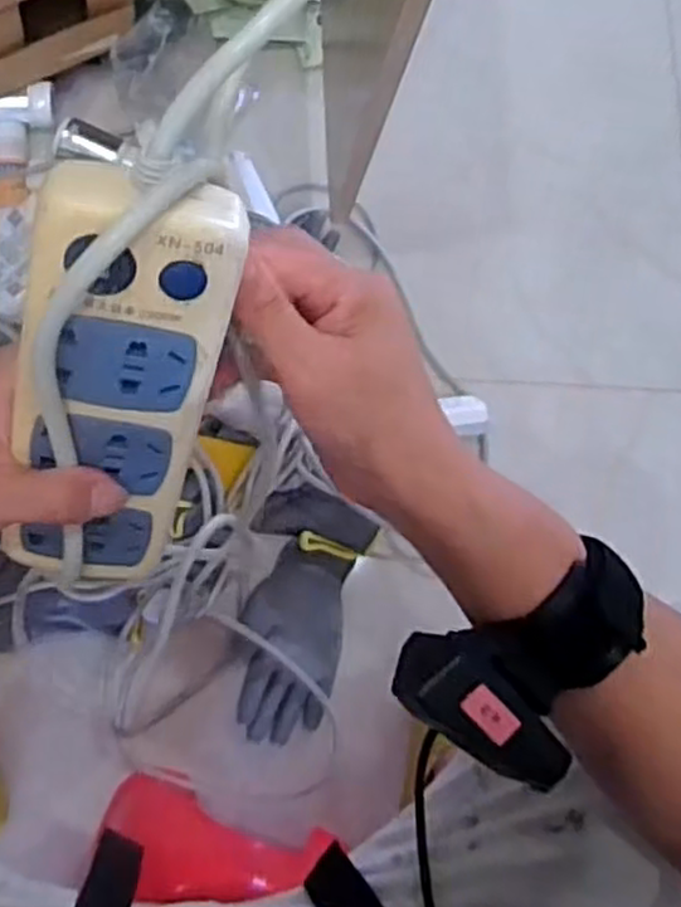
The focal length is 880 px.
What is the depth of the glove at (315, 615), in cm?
86.0
